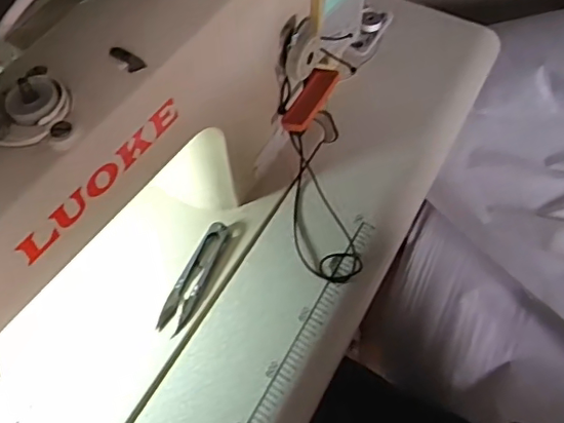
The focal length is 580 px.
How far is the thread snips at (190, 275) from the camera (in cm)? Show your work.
Edges: (219, 222), (162, 330)
True span ≈ 10.3 cm
Span in the image = √((219 − 162)² + (330 − 222)²) = 122 px
Distance from the camera = focal length × true span ÷ span in the image = 580 × 10.3 ÷ 122 = 49.0 cm
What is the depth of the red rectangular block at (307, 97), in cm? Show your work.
Edges: (331, 69), (290, 133)
True span ≈ 6.8 cm
Span in the image = √((331 − 290)² + (133 − 69)²) = 76 px
Distance from the camera = focal length × true span ÷ span in the image = 580 × 6.8 ÷ 76 = 51.9 cm
